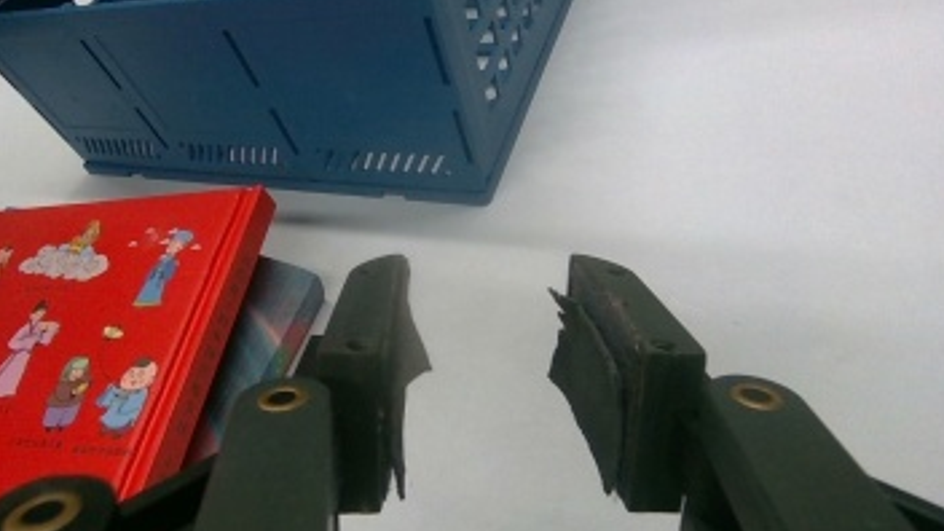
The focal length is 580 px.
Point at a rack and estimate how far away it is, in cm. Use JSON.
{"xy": [309, 63], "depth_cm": 20.9}
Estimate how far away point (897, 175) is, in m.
0.196
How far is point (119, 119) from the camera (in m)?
0.286
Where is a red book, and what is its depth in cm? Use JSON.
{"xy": [30, 331], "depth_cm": 19.5}
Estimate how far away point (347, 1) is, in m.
0.182
